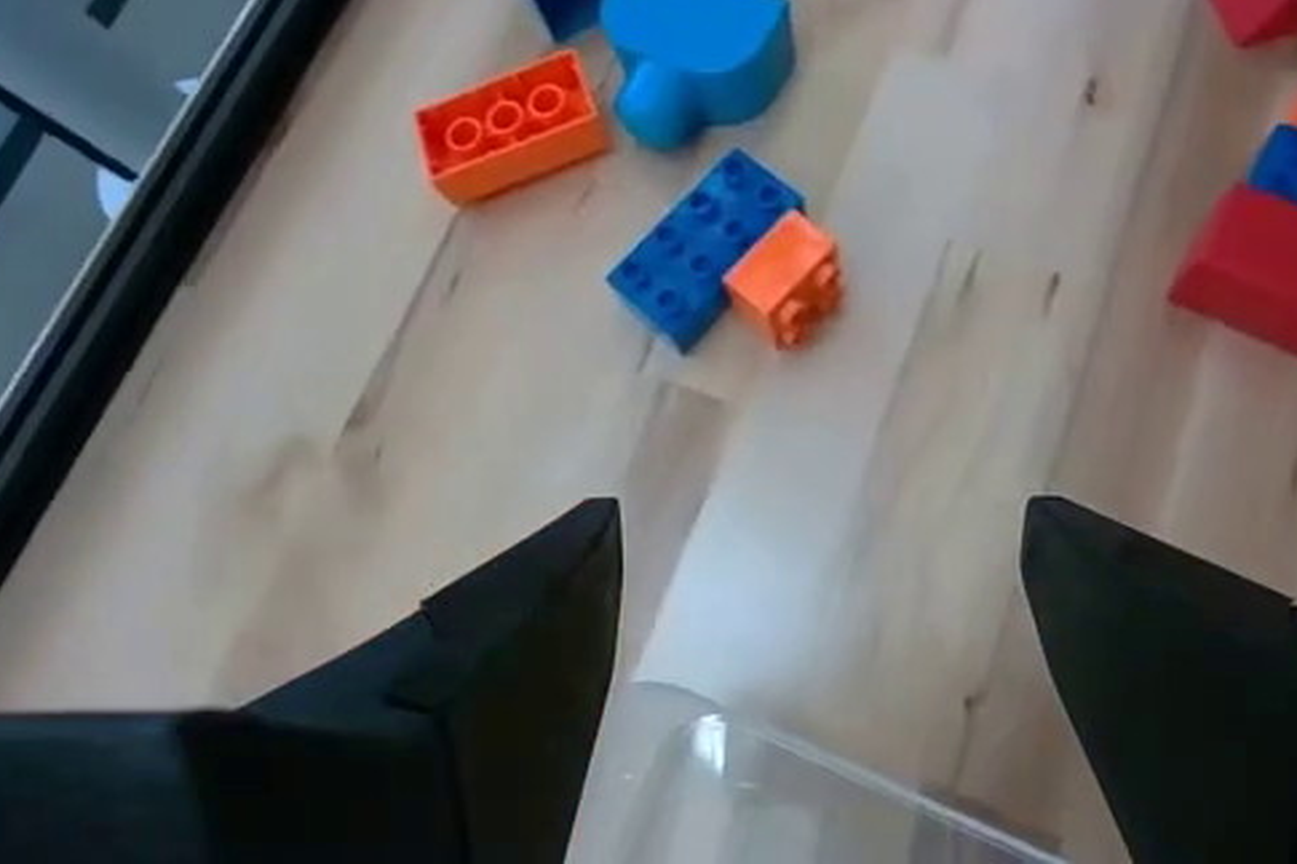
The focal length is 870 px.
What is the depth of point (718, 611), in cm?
26.9
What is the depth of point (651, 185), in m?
0.317
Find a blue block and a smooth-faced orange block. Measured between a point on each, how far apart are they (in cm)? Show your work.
Blue block: pixel (728, 209), depth ≈ 28.7 cm
Smooth-faced orange block: pixel (522, 127), depth ≈ 30.8 cm
Offset in the image plane ≈ 8.1 cm
Depth offset = 30.8 - 28.7 = 2.1 cm
Distance = √(offset in the image plane² + depth offset²) = √(8.1² + 2.1²) = 8.4 cm
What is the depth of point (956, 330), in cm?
28.5
